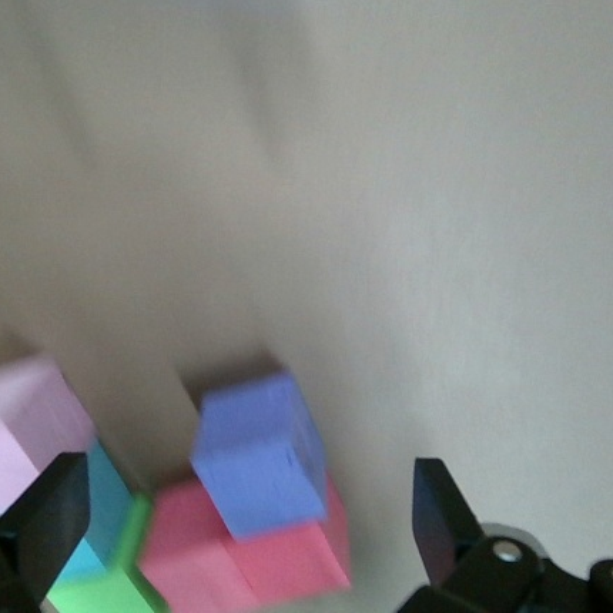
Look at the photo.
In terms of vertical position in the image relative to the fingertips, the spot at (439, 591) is further down.
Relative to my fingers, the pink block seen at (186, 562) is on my left.
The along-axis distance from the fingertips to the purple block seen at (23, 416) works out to 14.2 cm.
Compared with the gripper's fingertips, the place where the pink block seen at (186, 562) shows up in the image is lower.
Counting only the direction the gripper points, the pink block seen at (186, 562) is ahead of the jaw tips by 16.1 cm.
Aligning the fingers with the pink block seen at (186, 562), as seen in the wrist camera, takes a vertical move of 12.7 cm down.
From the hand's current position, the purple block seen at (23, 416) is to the left.
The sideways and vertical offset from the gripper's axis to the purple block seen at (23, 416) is 13.8 cm left and 2.9 cm down.
